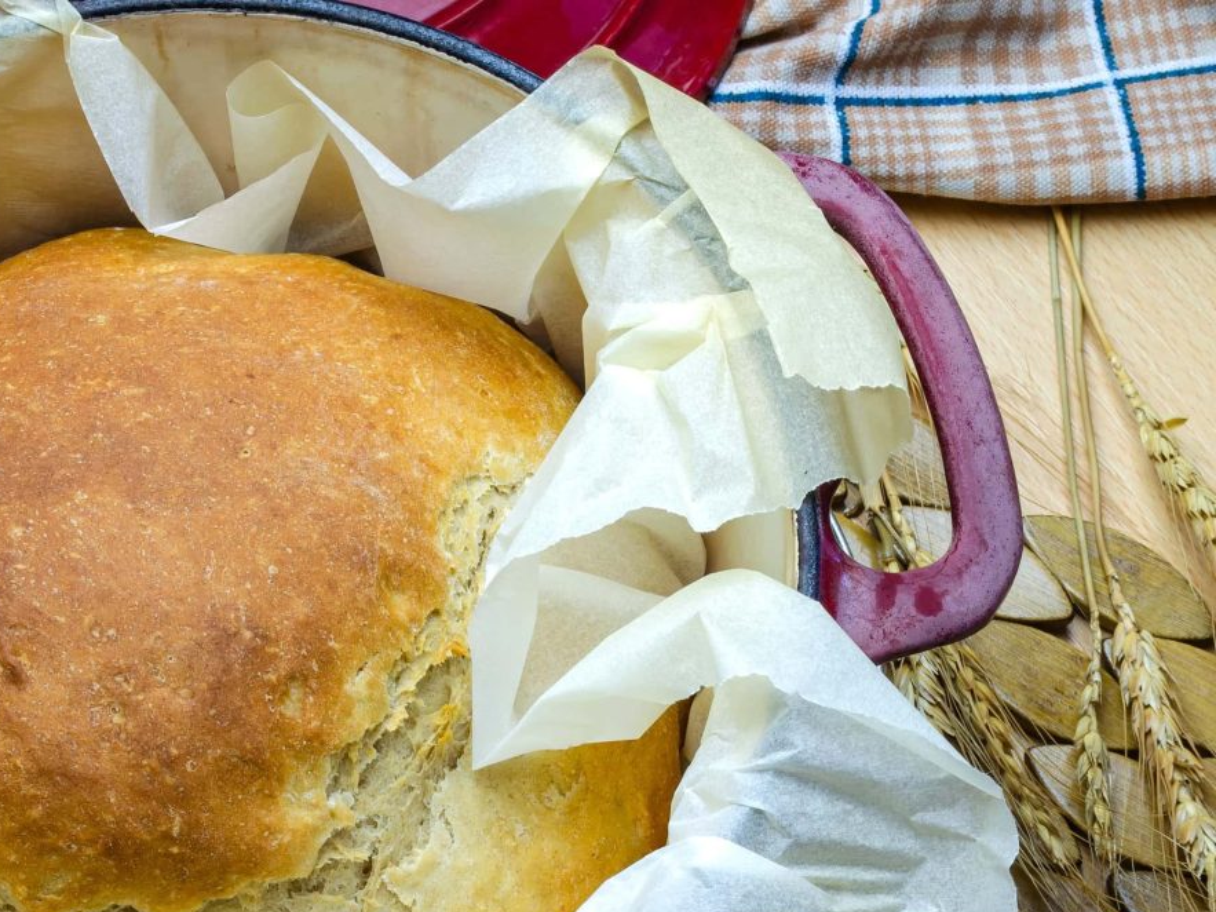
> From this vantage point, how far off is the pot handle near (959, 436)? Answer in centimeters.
It's about 56.7 centimeters away.
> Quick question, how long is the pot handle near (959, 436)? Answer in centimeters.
Estimated 10.9 centimeters.
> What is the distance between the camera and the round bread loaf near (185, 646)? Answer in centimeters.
The depth is 56.0 centimeters.
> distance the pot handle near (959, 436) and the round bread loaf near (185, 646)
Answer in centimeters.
Approximately 18.4 centimeters.
